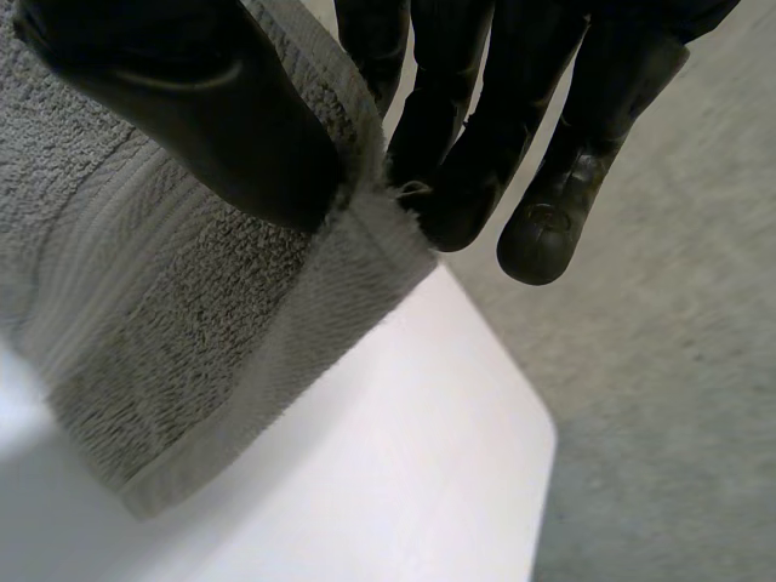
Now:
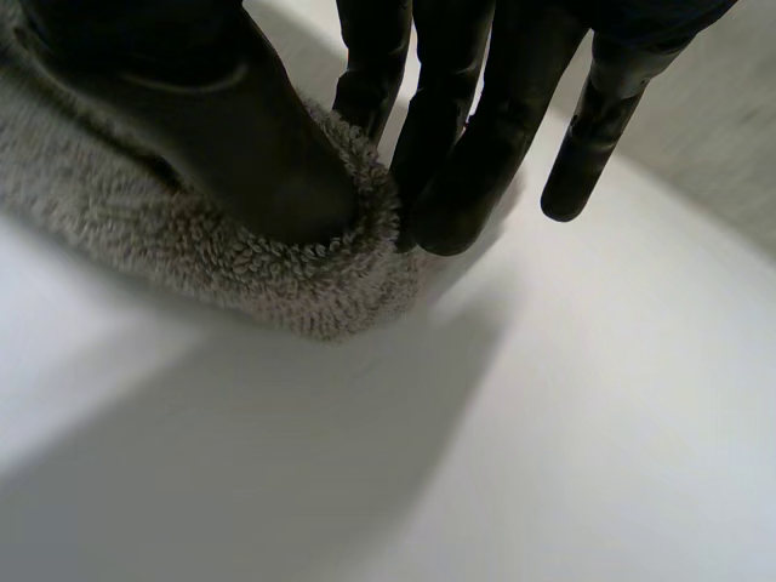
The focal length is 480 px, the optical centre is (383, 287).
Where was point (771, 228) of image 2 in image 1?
[520, 342]
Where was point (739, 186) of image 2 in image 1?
[506, 304]
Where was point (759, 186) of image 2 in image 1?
[519, 308]
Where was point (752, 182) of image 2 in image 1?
[515, 304]
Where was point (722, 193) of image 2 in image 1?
[495, 305]
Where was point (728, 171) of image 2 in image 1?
[502, 290]
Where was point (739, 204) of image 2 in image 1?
[504, 317]
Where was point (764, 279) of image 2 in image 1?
[485, 382]
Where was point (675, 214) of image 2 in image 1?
[444, 313]
